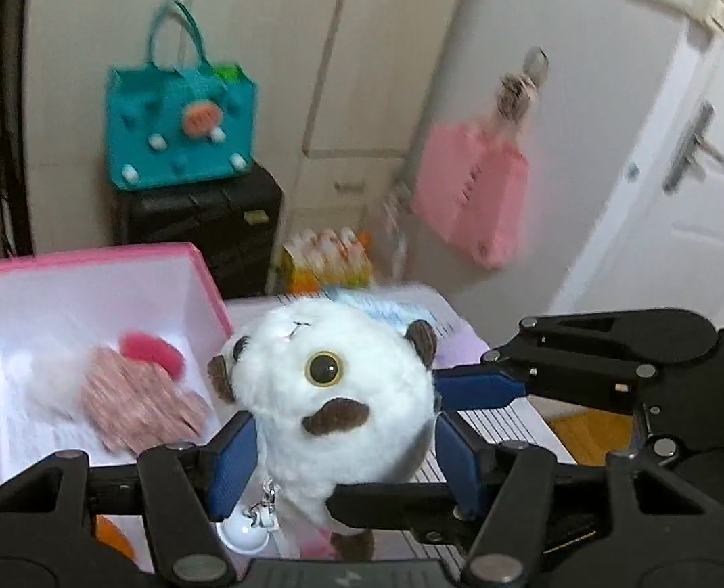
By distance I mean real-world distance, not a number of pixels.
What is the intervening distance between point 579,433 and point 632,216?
797 millimetres

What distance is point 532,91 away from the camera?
1027 mm

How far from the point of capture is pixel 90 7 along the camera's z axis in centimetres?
76.2

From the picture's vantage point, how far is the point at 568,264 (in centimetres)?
101.2

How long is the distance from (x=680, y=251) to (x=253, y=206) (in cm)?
107.5

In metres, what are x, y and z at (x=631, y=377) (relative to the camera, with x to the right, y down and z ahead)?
(0.096, 0.029, 0.159)

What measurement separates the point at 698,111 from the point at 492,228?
542mm

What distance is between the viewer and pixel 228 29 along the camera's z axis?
95.7 centimetres

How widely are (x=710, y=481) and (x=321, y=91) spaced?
121.9 centimetres

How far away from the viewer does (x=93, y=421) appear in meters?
0.360

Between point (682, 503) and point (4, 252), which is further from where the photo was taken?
point (4, 252)

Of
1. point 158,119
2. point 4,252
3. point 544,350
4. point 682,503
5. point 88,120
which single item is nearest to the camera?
point 682,503

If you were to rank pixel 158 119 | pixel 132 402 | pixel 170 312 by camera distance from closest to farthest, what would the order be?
pixel 132 402, pixel 170 312, pixel 158 119

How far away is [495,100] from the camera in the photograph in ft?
3.606

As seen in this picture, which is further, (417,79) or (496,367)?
(417,79)

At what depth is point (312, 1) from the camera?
100.7 centimetres

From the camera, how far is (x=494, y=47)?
3.721ft

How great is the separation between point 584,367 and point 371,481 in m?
0.088

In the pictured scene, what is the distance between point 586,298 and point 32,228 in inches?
51.10

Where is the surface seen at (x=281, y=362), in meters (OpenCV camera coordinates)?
(-0.023, 0.020, 0.147)

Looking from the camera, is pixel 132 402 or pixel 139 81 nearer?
pixel 132 402

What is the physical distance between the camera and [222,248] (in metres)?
1.048

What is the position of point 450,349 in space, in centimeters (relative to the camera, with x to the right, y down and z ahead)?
(9.6, 6.0, 54.3)
